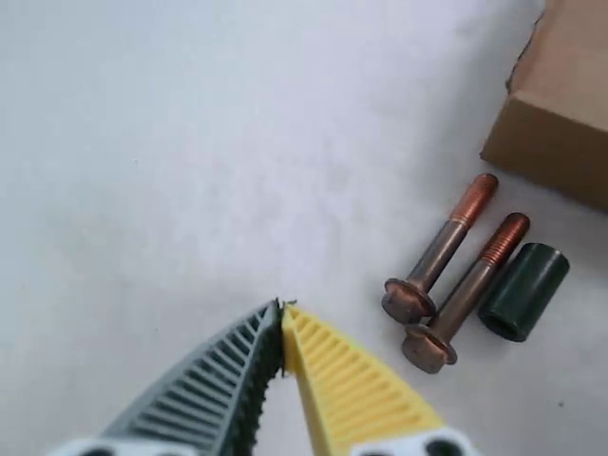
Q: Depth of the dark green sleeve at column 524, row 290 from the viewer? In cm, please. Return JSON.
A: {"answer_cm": 14.8}
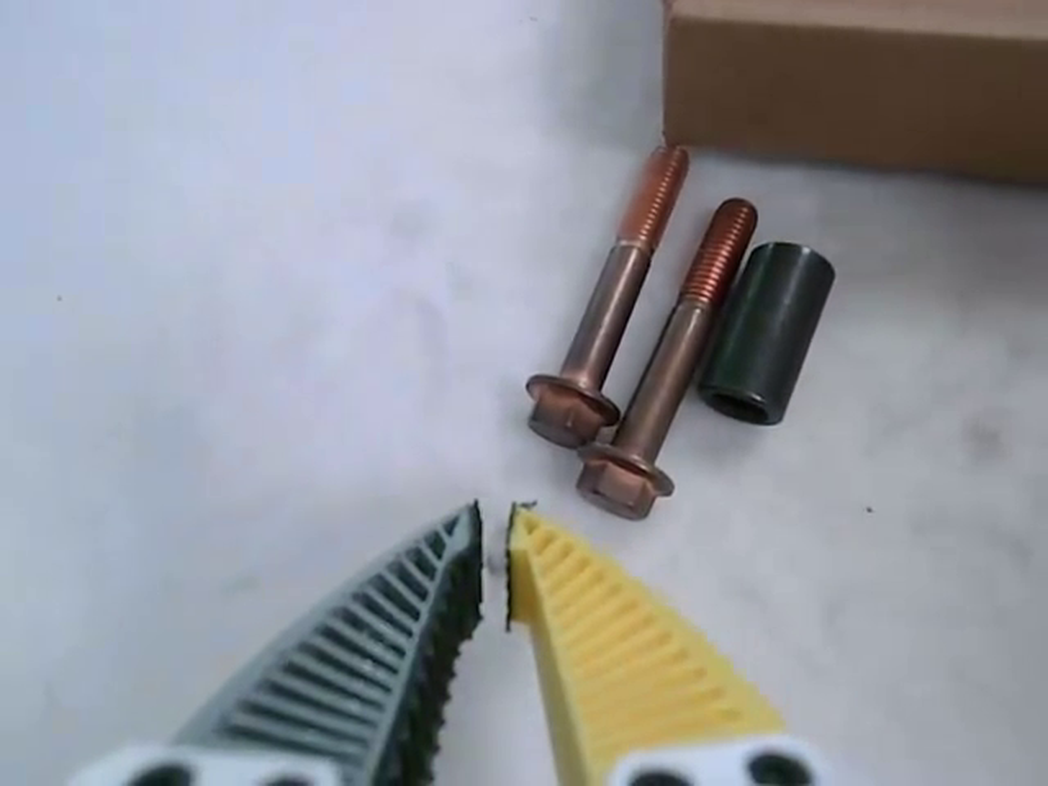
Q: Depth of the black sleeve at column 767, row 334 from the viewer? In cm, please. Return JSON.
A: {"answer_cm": 14.5}
